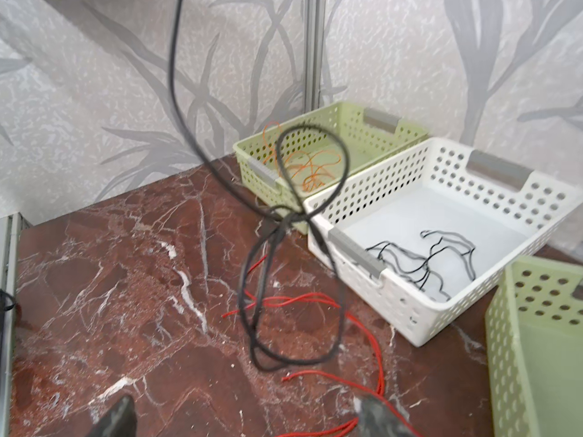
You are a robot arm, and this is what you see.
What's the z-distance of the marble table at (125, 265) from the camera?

46 cm

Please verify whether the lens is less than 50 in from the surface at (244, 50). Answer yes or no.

Yes

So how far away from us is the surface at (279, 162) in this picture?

67 cm

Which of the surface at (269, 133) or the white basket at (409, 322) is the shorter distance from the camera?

The white basket at (409, 322)

